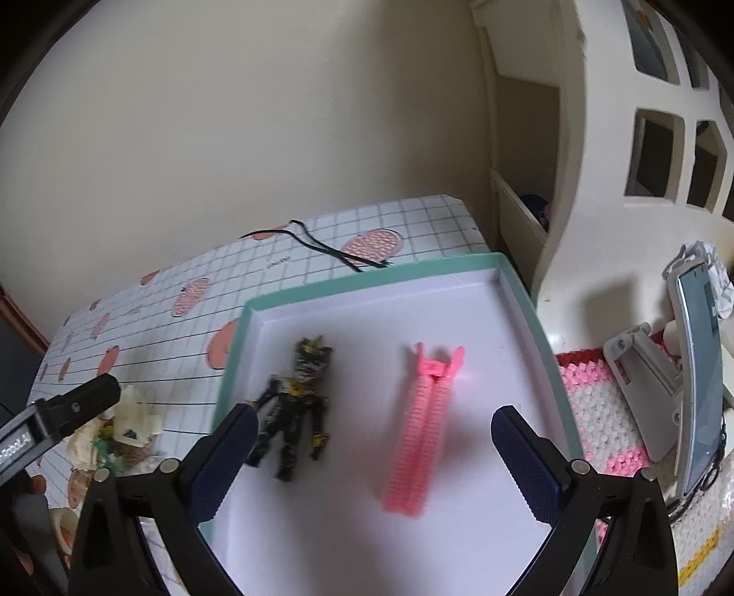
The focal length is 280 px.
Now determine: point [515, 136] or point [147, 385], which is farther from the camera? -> Between point [147, 385] and point [515, 136], the one that lies farther from the camera is point [515, 136].
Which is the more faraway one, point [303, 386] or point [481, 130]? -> Of the pair point [303, 386] and point [481, 130], the one farther out is point [481, 130].
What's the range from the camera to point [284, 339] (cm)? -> Point [284, 339] is at a depth of 24 centimeters.
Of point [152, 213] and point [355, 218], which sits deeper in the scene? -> Of point [152, 213] and point [355, 218], the more remote from the camera is point [152, 213].
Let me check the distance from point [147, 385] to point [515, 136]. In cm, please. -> The segment joining point [147, 385] and point [515, 136] has a length of 60 centimeters.
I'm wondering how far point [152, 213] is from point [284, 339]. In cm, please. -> The distance from point [284, 339] to point [152, 213] is 46 centimeters.
